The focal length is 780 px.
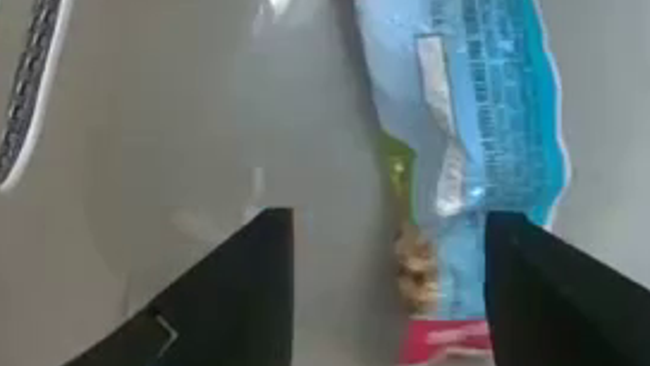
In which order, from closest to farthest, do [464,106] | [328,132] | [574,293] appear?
[574,293] → [464,106] → [328,132]

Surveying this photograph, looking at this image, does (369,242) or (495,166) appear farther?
(369,242)

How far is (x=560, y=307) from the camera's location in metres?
0.080

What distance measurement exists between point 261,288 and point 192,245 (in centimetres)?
8.5

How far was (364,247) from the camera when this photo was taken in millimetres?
172

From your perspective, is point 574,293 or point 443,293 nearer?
point 574,293

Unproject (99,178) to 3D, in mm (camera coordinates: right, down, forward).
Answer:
(-46, -1, 158)

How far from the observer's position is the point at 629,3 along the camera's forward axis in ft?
0.556

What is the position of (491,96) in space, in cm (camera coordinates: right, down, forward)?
(3.0, -1.6, 14.1)

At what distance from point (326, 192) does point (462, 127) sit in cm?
3.6

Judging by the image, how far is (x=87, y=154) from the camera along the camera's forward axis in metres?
0.155

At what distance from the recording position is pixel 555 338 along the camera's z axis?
0.082 metres

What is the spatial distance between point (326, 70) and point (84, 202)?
0.184 feet

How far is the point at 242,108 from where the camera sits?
160 mm

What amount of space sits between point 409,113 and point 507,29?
0.027 m

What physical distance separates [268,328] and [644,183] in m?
0.127

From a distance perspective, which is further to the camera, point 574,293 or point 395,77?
point 395,77

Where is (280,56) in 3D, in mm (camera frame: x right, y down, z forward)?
(-9, -26, 159)

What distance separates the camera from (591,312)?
7.5 cm

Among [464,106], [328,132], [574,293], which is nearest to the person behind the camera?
[574,293]

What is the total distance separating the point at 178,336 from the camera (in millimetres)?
70

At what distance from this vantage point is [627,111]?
176 mm
